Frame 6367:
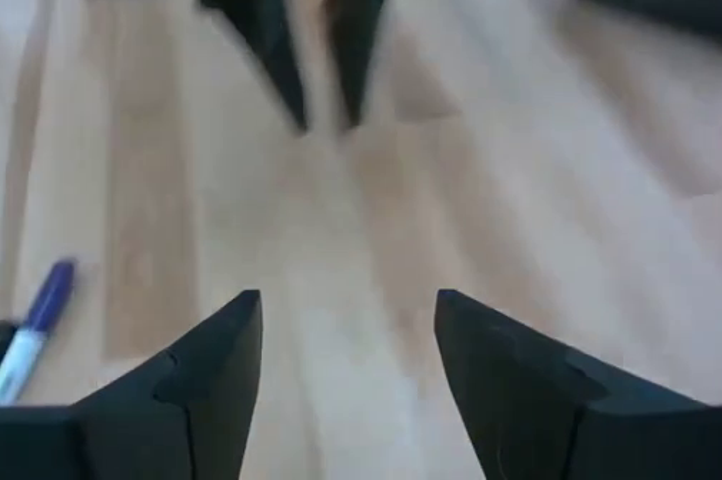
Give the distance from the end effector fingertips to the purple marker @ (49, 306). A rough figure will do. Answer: 7 in.
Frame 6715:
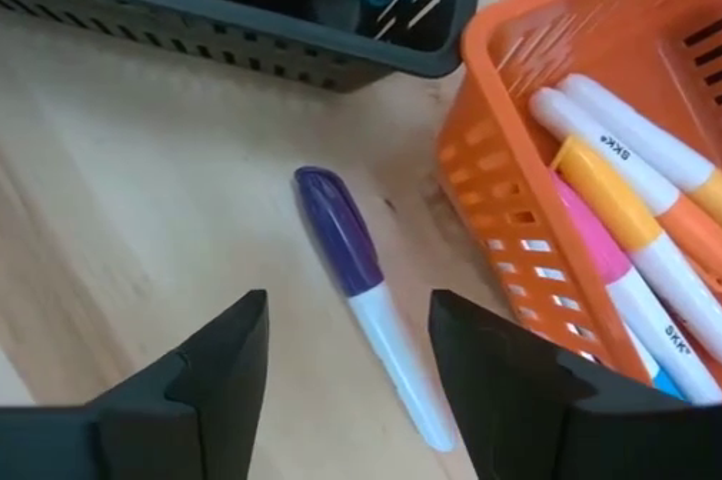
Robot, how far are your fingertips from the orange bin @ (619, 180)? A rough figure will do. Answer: 4 in.
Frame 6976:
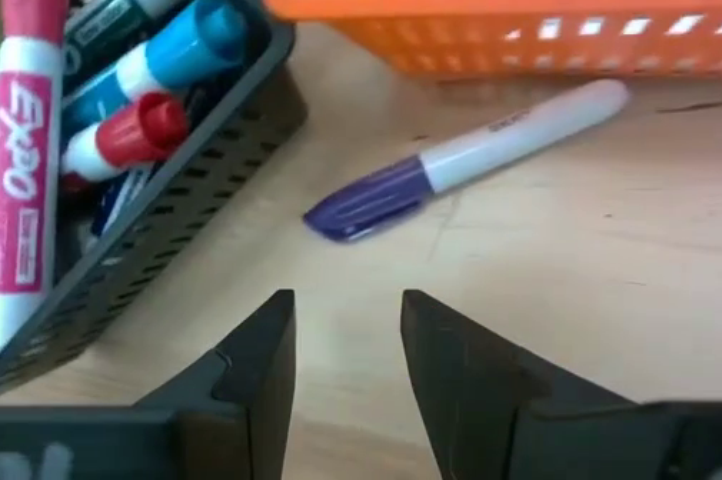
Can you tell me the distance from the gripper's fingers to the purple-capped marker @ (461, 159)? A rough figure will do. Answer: 2 in.
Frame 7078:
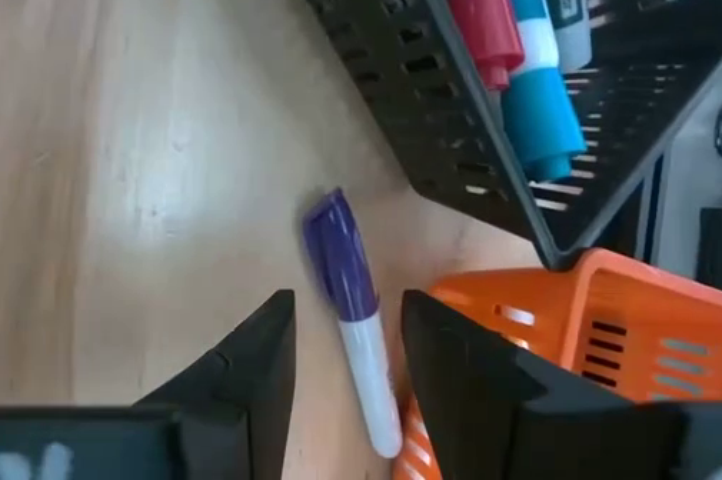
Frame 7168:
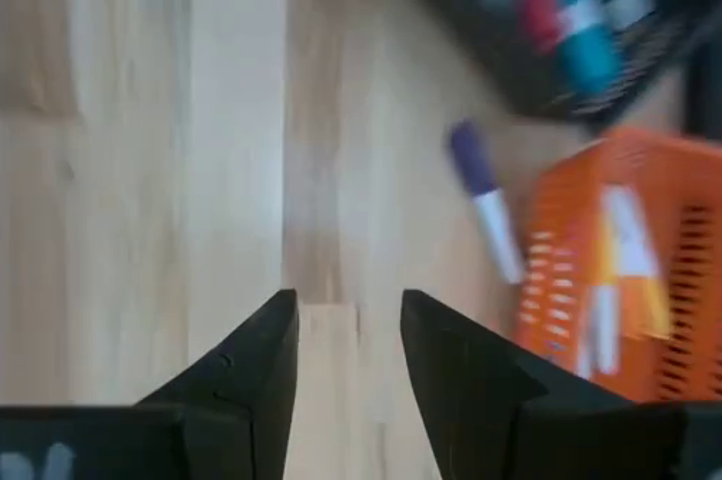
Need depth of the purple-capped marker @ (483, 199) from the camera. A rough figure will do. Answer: 9 in.
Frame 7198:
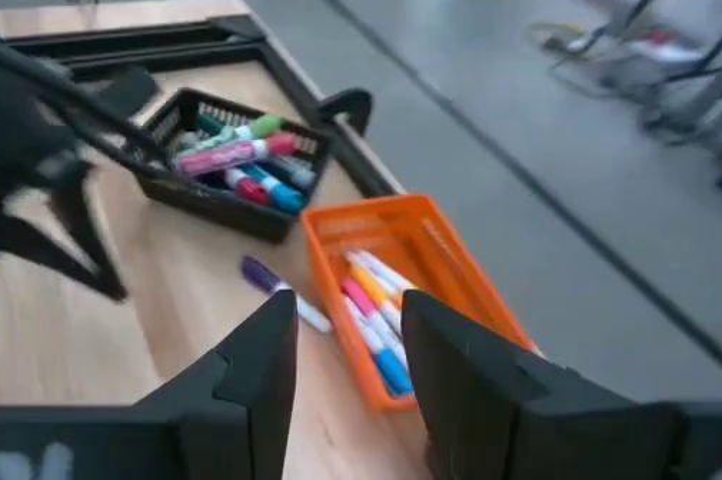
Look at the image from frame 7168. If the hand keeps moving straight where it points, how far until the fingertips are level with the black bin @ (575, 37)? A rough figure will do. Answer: 5 in.
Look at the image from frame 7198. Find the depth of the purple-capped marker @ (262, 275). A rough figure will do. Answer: 14 in.
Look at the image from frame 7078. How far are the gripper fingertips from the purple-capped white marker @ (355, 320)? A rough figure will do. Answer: 1 in.
